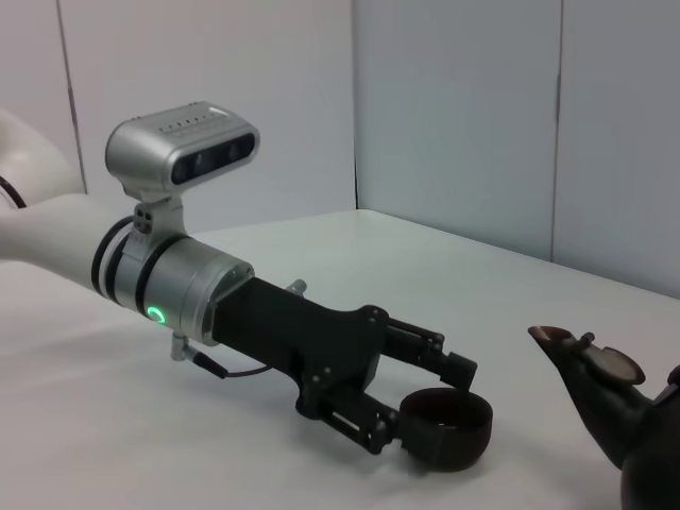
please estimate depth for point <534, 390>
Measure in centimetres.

43.6

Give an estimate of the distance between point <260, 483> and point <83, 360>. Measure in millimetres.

227

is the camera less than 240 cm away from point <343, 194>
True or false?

True

